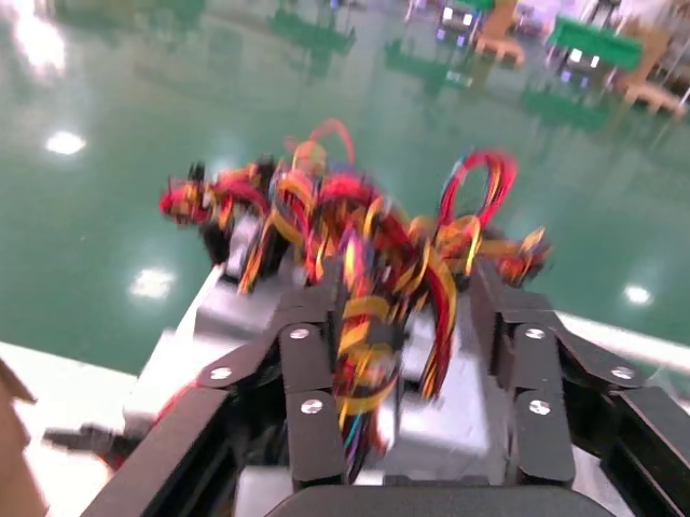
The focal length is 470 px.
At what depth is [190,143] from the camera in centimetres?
249.2

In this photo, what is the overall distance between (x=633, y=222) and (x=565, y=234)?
60.7 centimetres

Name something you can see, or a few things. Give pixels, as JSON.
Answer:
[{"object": "wires", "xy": [376, 311]}, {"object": "grey box", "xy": [435, 419]}]

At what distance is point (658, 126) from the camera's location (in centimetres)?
409.9

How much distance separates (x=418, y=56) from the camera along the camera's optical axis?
4.322m

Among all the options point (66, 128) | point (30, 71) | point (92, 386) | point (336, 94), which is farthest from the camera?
point (336, 94)

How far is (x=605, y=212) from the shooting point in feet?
9.063

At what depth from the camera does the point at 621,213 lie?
109.57 inches

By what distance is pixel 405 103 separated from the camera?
11.327 ft

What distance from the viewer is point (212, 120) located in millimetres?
2744

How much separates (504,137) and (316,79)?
56.64 inches

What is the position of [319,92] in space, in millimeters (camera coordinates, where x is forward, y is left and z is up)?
(3337, 173, 1170)

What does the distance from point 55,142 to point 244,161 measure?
85.0cm

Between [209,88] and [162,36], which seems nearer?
[209,88]

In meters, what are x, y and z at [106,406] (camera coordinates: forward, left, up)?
(0.605, 0.298, -0.186)

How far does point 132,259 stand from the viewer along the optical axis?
180.7 cm

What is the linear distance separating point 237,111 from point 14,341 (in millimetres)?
1847
